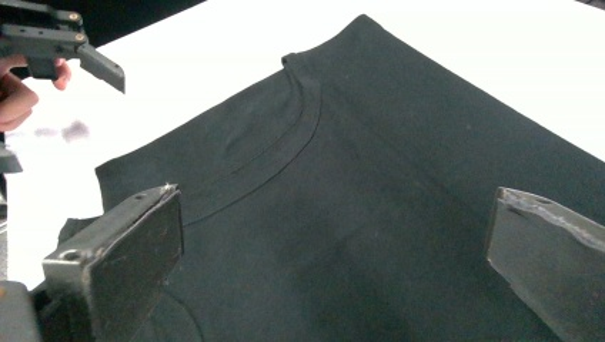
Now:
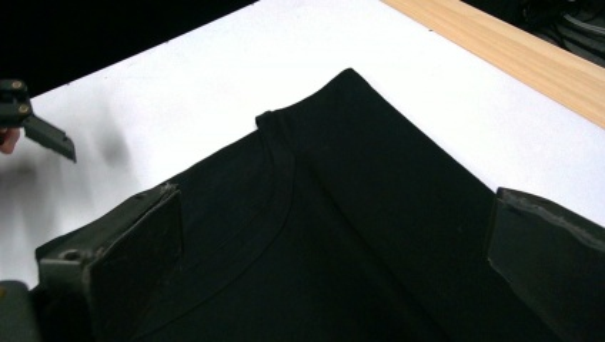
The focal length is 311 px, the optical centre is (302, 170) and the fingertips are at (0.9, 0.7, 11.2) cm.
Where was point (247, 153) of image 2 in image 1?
[276, 86]
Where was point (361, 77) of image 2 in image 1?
[375, 21]
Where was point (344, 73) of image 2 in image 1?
[359, 19]
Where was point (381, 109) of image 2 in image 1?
[396, 46]
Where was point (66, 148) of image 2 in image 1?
[117, 76]
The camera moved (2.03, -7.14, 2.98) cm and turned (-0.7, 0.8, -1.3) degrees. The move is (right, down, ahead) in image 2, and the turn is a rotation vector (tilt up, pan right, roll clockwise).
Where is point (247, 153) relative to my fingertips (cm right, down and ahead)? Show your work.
Match in image 1: (276, 86)
Lens distortion: small
Corrected for the turn = (276, 86) rotated by (0.7, -0.8, 1.3) degrees = (273, 81)
Parallax in y = 81 - 153 = -72 px
Pixels from centre = 81 - 170 = -89 px
Depth = (focal length * move down - pixels from centre * move ahead) / parallax = (311 * (-7.14) - (-89) * 2.98) / (-72) = (-2220.54 - (-265.22)) / (-72) = -1955.32 / (-72) = 27.2 cm
Right of the camera = (x - centre x) * depth / focal length = (247 - 302) * 27.2 / 311 = -4.8 cm
Down from the camera = (y - centre y) * depth / focal length = (153 - 170) * 27.2 / 311 = -1.5 cm
Offset = (right, down, depth) - fingertips = (-4.8, -1.5, 27.2) - (0.9, 0.7, 11.2) = (-5.7, -2.2, 16.0) cm
Between the fingers? no
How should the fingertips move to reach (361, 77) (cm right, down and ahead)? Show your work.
Match in image 1: (375, 21)
Lens distortion: small
Corrected for the turn = (375, 21) rotated by (0.7, -0.8, 1.3) degrees = (374, 18)
Parallax in y = 18 - 77 = -59 px
Pixels from centre = 18 - 170 = -152 px
Depth = (focal length * move down - pixels from centre * move ahead) / parallax = (311 * (-7.14) - (-152) * 2.98) / (-59) = (-2220.54 - (-452.96)) / (-59) = -1767.58 / (-59) = 30.0 cm
Right of the camera = (x - centre x) * depth / focal length = (361 - 302) * 30.0 / 311 = 5.7 cm
Down from the camera = (y - centre y) * depth / focal length = (77 - 170) * 30.0 / 311 = -9.0 cm
Offset = (right, down, depth) - fingertips = (5.7, -9.0, 30.0) - (0.9, 0.7, 11.2) = (4.8, -9.7, 18.8) cm
Between the fingers? no
